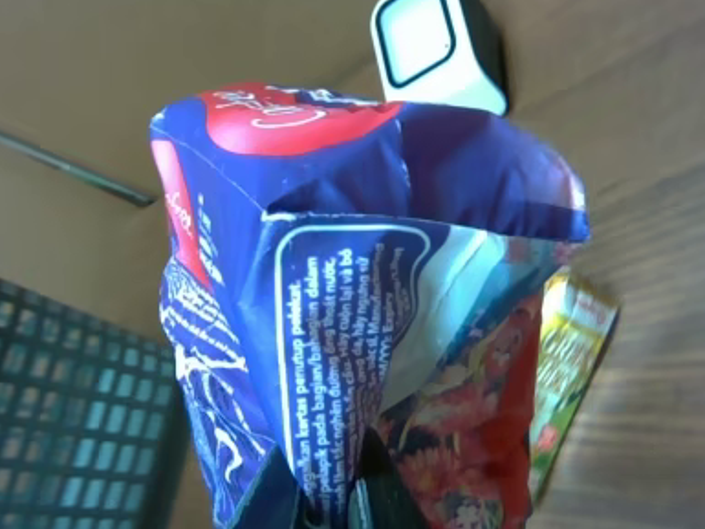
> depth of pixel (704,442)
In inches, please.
12.2 in
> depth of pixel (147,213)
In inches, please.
40.2 in
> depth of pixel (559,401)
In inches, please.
13.9 in
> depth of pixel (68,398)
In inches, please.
22.3 in
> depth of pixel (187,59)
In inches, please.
28.3 in
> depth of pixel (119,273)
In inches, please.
40.1 in
